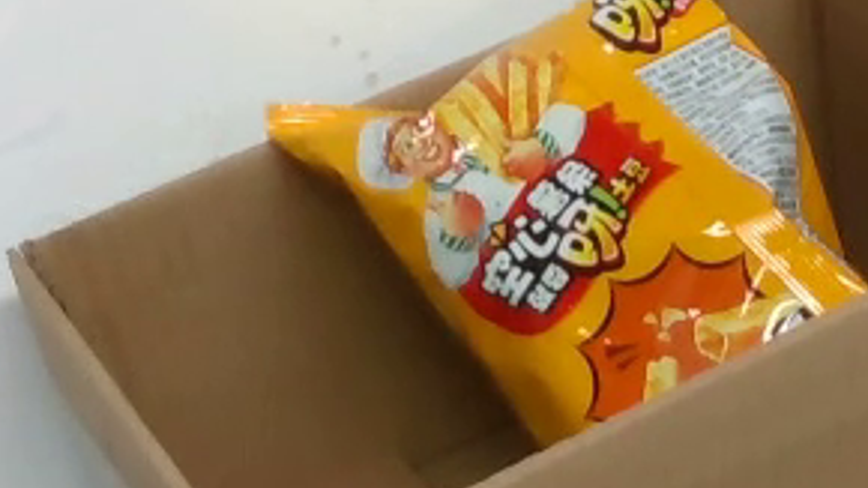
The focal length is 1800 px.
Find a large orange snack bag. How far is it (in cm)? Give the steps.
Location: (606, 205)
Edge pixels: (413, 275), (793, 104)
Apparent size = √((793 - 413)² + (275 - 104)²) = 417 px
Physical size ≈ 13.4 cm
Distance from the camera = focal length × physical size / apparent size = 1800 × 13.4 / 417 = 57.8 cm
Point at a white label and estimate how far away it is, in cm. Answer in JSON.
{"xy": [731, 100], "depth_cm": 57.1}
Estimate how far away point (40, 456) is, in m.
0.645
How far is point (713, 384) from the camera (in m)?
0.433
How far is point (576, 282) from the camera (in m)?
0.549
